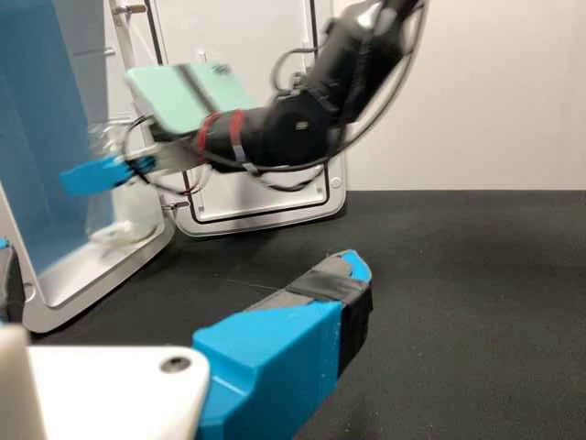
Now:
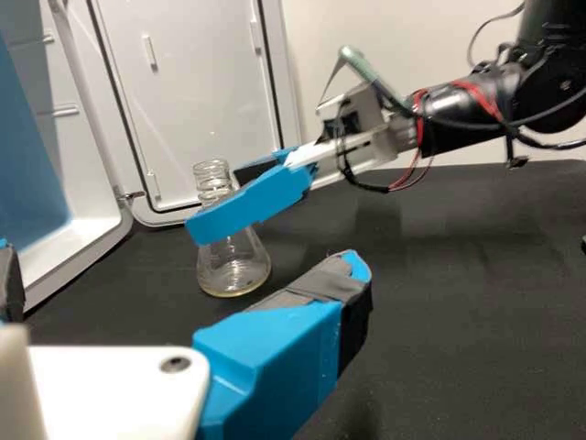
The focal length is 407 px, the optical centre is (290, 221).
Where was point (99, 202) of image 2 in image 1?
[144, 210]
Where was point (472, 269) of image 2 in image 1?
[531, 304]
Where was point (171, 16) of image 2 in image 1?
[228, 33]
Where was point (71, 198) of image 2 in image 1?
[117, 205]
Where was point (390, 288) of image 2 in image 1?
[444, 318]
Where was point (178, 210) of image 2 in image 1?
[220, 221]
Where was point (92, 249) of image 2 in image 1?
[136, 257]
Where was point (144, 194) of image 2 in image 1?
[188, 205]
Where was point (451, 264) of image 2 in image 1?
[508, 296]
